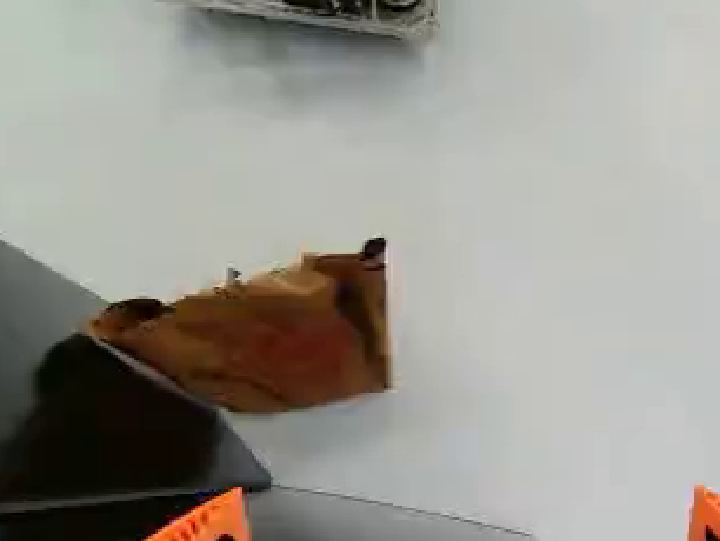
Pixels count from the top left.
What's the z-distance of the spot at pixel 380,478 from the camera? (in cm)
97.0cm
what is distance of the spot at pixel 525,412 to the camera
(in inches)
39.0in
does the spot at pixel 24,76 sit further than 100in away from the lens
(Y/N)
N
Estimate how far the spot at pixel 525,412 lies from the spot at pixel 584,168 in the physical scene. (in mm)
519mm
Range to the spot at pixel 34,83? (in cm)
127.5cm
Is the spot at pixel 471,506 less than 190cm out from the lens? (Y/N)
Y
